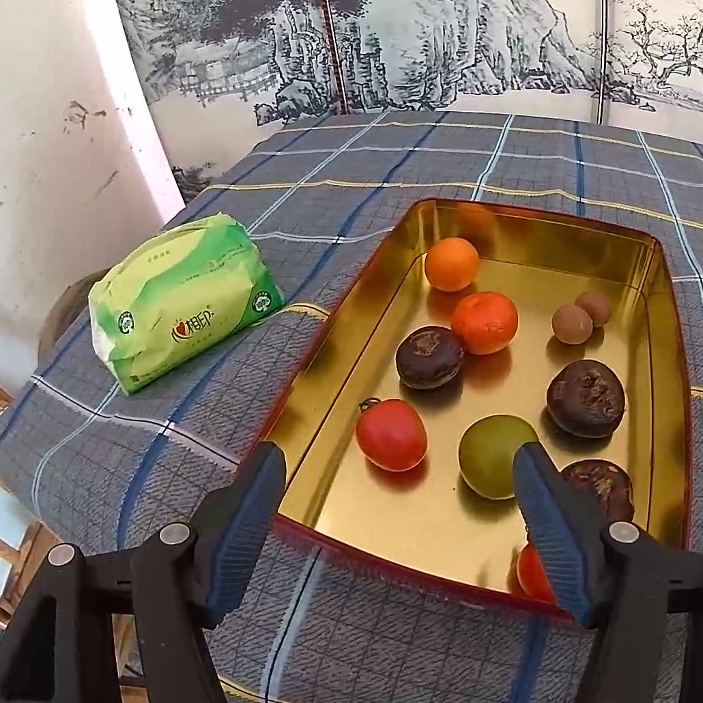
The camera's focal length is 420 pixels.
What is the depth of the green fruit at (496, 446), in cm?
18.6
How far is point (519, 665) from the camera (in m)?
0.130
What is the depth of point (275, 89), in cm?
72.0
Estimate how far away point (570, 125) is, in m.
0.548
